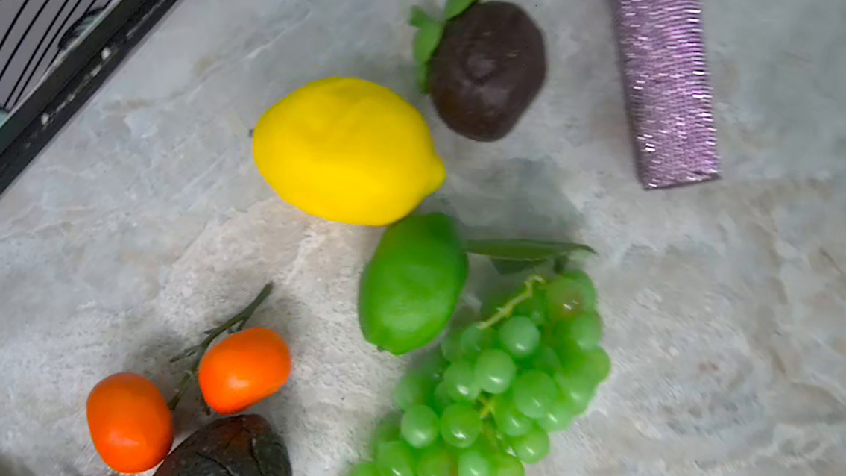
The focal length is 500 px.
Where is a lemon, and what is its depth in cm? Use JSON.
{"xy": [346, 151], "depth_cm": 21.0}
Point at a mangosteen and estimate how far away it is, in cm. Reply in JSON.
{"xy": [487, 70], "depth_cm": 22.6}
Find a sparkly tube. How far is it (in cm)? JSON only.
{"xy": [653, 4], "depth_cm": 25.7}
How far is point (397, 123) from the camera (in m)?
0.217
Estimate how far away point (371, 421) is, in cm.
26.7
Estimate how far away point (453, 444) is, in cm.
22.6
